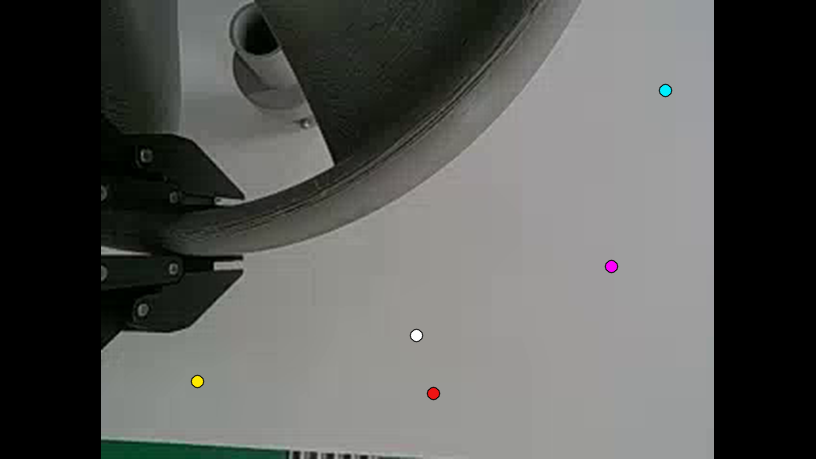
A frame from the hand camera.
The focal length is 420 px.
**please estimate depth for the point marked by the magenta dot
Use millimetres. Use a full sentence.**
The point marked by the magenta dot has a depth from the camera of 352 millimeters.

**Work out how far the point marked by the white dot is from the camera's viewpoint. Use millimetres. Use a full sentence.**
From the viewpoint of this photo, the point marked by the white dot is 346 millimeters away.

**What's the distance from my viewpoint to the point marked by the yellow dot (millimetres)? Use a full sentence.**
Looking through the camera, the point marked by the yellow dot is about 341 millimeters away.

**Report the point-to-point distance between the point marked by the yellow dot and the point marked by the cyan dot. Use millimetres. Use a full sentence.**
From the point marked by the yellow dot to the point marked by the cyan dot it is 482 millimeters.

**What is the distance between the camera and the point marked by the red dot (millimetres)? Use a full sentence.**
The camera is separated from the point marked by the red dot by 341 millimeters.

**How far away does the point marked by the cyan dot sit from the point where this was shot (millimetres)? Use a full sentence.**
From where the picture was taken, the point marked by the cyan dot is about 373 millimeters away.

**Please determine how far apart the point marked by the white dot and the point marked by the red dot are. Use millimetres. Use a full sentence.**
The vector from the point marked by the white dot to the point marked by the red dot has a length of 49 millimeters.

